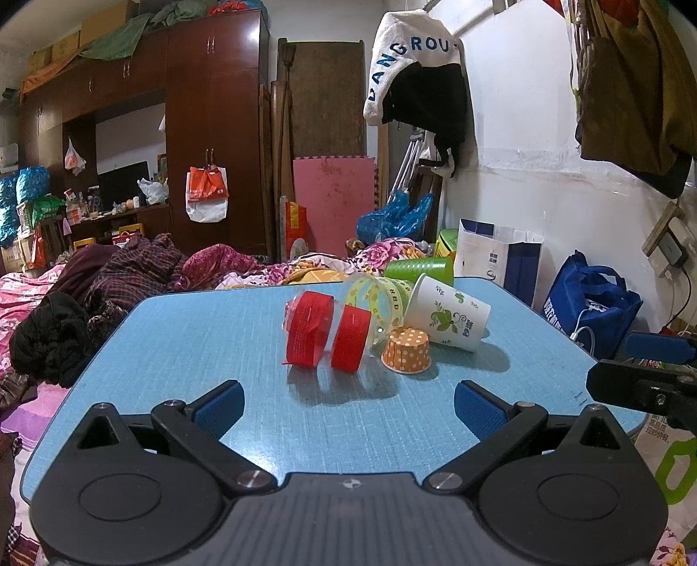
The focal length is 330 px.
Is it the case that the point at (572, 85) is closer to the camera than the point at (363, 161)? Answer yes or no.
yes
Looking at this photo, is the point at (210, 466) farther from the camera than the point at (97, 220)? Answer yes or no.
no
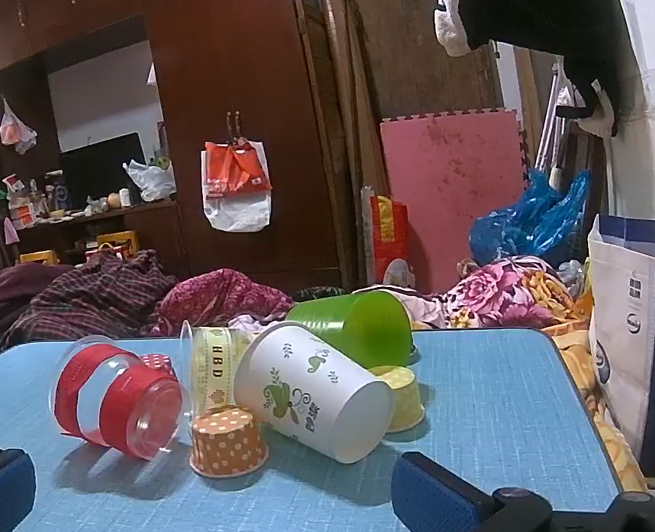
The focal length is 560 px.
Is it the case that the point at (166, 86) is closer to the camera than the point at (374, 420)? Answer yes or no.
no
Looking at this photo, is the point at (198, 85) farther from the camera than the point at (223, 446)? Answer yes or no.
yes
